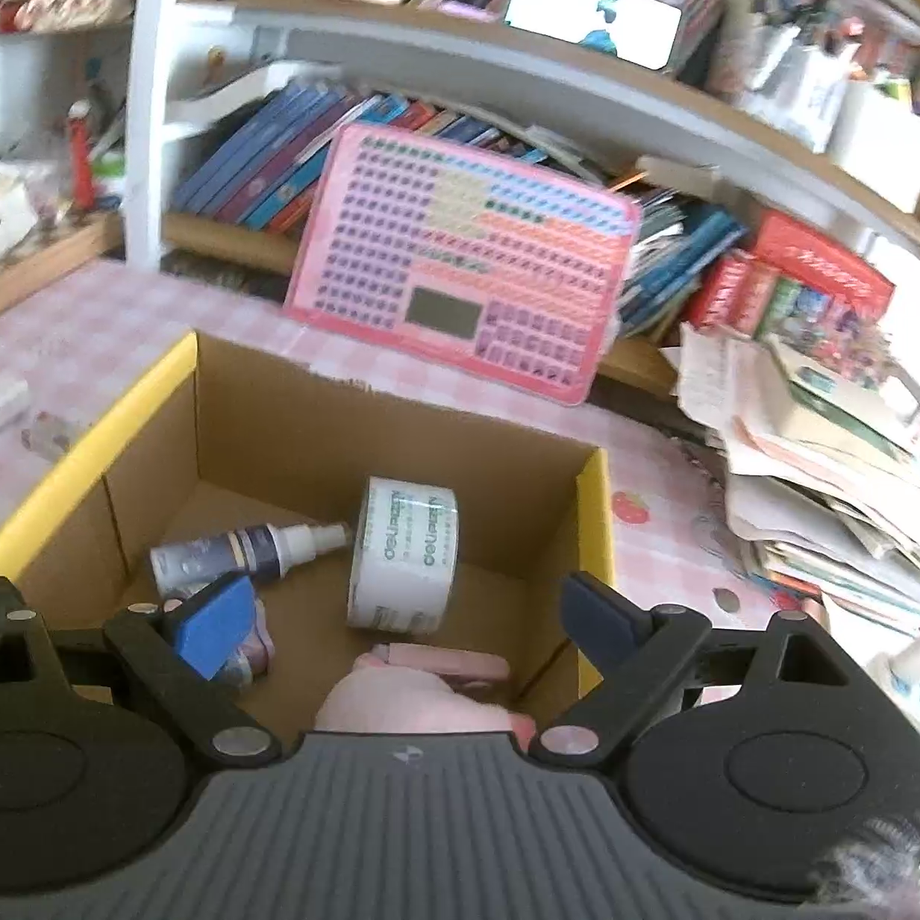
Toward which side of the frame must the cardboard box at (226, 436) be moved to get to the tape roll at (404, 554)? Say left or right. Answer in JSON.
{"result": "right"}
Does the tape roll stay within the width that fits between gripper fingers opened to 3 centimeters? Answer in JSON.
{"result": false}
